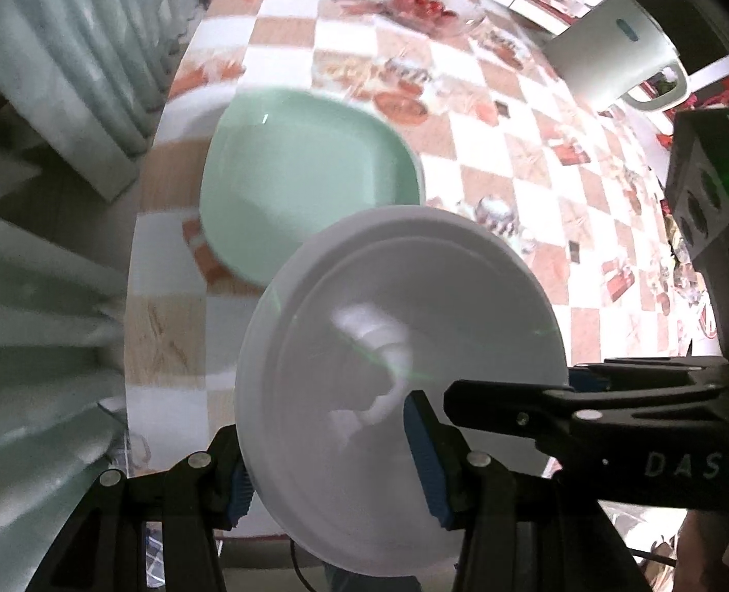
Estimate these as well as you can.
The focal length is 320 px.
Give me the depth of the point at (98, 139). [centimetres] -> 44.5 centimetres from the camera.
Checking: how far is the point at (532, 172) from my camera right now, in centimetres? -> About 28.6 centimetres from the camera.
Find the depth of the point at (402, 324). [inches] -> Somewhere near 5.4 inches.
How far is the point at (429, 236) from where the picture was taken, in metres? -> Approximately 0.114 metres.
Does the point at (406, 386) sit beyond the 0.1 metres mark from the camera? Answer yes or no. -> yes
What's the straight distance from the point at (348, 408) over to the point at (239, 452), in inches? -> 2.3 inches
